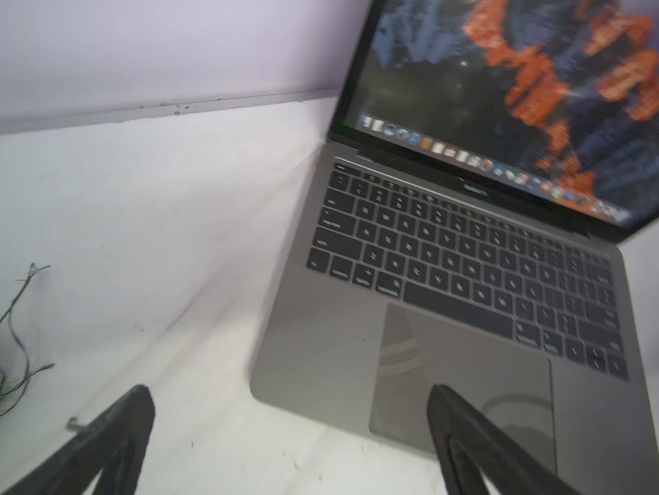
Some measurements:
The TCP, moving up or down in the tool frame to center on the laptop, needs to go 4.9 cm up.
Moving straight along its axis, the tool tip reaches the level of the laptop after 18.1 cm.
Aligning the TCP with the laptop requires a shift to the right.
